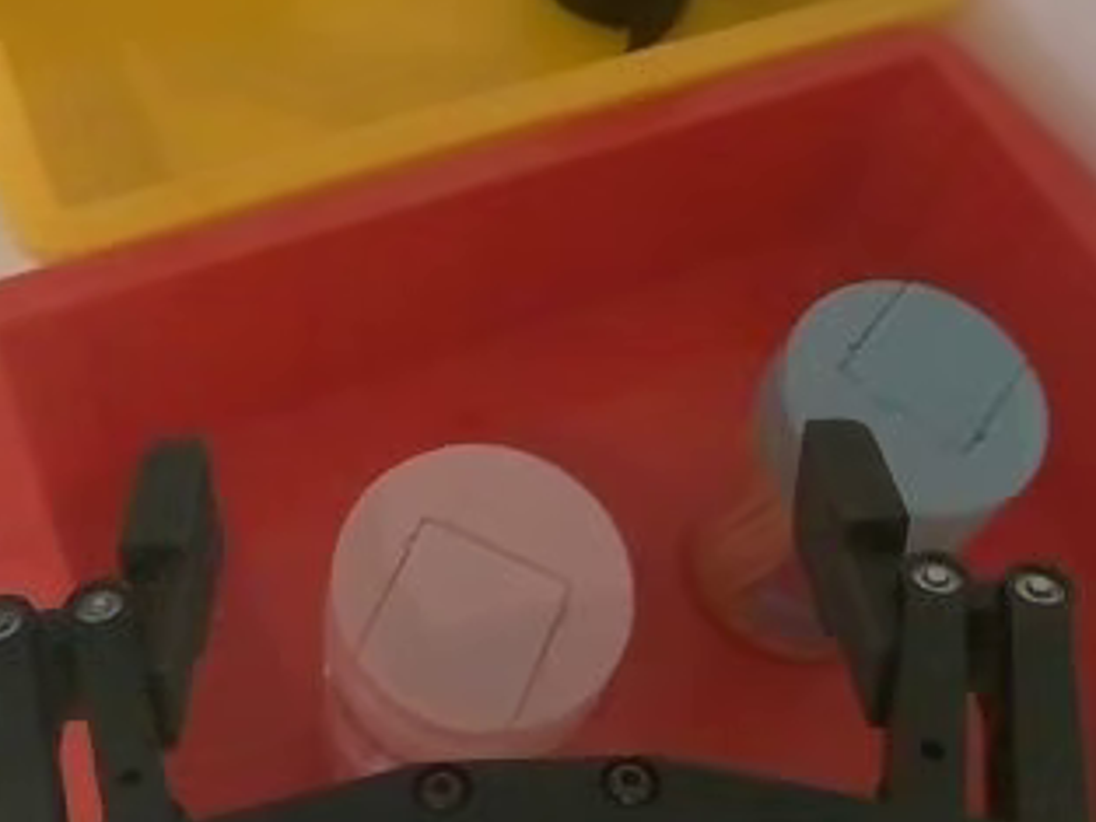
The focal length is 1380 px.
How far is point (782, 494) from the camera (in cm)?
25.6
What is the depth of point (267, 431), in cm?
31.7
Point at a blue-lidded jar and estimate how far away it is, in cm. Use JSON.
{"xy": [898, 404], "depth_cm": 24.6}
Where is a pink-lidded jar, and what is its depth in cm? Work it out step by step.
Position in the image: (477, 603)
Endpoints: (326, 609), (630, 592)
Size in the image = sqrt((630 - 326)^2 + (609 - 592)^2) = 304 px
Real size ≈ 4.8 cm
Distance = focal length * real size / size in the image = 1380 * 4.8 / 304 = 21.8 cm
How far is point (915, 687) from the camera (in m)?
0.140
